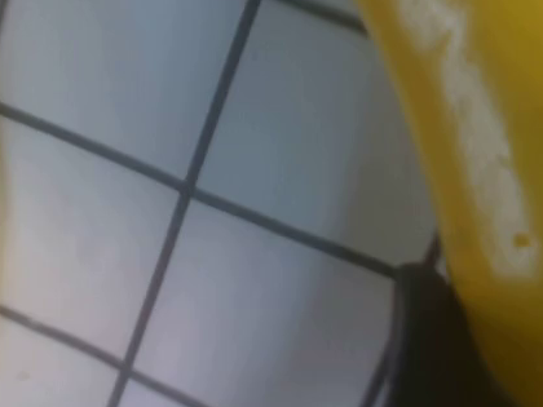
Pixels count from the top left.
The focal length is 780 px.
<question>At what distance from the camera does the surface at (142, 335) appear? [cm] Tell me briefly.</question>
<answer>About 16.4 centimeters from the camera.</answer>
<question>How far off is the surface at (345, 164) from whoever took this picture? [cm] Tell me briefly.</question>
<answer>That's 14.5 centimeters.</answer>
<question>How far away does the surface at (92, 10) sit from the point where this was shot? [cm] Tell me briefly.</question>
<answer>The depth is 15.0 centimeters.</answer>
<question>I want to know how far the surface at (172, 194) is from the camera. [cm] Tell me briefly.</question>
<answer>Roughly 15.7 centimeters from the viewpoint.</answer>
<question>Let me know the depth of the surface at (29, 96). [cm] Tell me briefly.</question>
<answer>15.8 centimeters from the camera.</answer>
